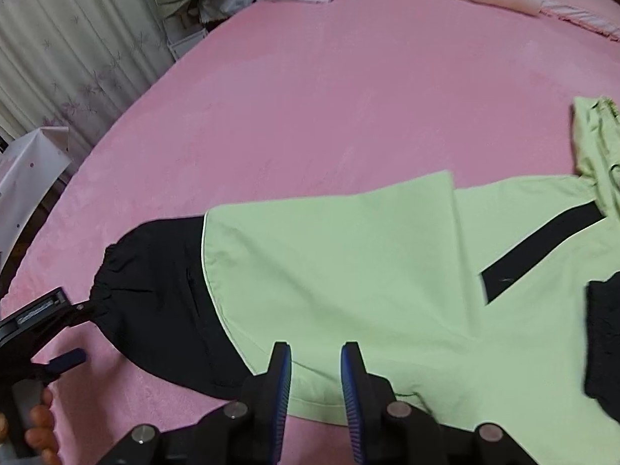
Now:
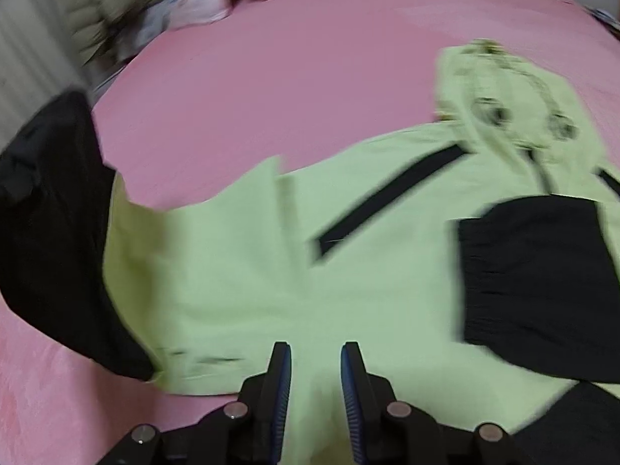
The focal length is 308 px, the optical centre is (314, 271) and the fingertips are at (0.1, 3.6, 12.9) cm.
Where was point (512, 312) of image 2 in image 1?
[618, 373]
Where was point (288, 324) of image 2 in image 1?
[458, 361]
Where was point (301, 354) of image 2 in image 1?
[471, 392]
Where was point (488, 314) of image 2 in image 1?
[604, 372]
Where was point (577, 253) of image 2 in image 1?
out of view
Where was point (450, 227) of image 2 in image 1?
[584, 286]
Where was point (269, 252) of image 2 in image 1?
[446, 279]
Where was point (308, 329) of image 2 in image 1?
[477, 369]
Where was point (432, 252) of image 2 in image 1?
[572, 308]
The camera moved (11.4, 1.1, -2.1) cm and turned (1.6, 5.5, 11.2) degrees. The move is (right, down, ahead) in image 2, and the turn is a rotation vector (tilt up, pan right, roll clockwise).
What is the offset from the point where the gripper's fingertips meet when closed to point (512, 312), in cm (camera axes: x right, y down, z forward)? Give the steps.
Match in image 1: (618, 373)
Lens distortion: too large to triangulate
Depth by eye ≈ 19.9 cm
Right of the camera ≈ 15.2 cm
Down from the camera ≈ 3.1 cm
From the fingertips = (right, down, depth) - fingertips = (15.2, 3.1, 19.9) - (0.1, 3.6, 12.9) = (15.1, -0.5, 7.0) cm
If I closed now, would that point be between the fingertips? no
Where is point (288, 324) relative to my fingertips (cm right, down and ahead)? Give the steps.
Match in image 1: (458, 361)
Lens distortion: too large to triangulate
Depth by eye ≈ 22.6 cm
Right of the camera = (x - centre x) · depth / focal length = (288 - 314) · 22.6 / 308 = -1.9 cm
Down from the camera = (y - centre y) · depth / focal length = (324 - 271) · 22.6 / 308 = 3.9 cm
From the fingertips = (right, down, depth) - fingertips = (-1.9, 3.9, 22.6) - (0.1, 3.6, 12.9) = (-2.0, 0.3, 9.7) cm
If I closed now, would that point be between the fingertips? no
